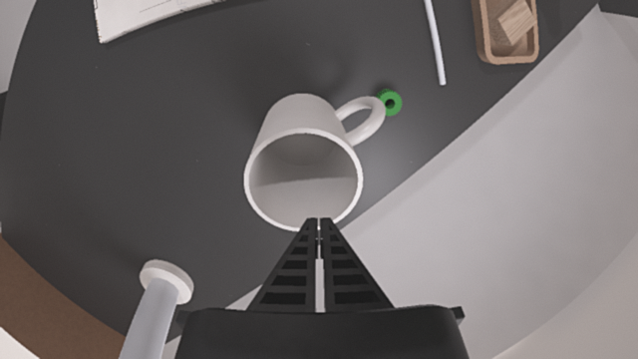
1. The gear at (394, 102) is the target. How far do I shift sideways and vertically to align? Give it in cm.
7.4 centimetres right and 3.7 centimetres up should do it.
2. Align with the tray at (520, 48): left or right?
Right for the tray at (520, 48).
3. To center the block at (509, 21) on the gripper's axis, what sideways and vertical motion is required? Give it in cm.
Slide 18.7 centimetres right and 13.6 centimetres up.
4. Ignoring left-right and up-down, how far ahead of the fingers along the approach axis is the mug at (308, 161)? Give it in cm.
Roughly 13.7 centimetres ahead of the tips.
5. What is the depth gap between the gripper fingertips and the block at (509, 21), along the approach direction only? Give it in cm.
12.3 centimetres in the pointing direction.
6. I need the distance from the fingertips to the spot at pixel (230, 208). Give it in cm.
My estimate: 19.2 centimetres.
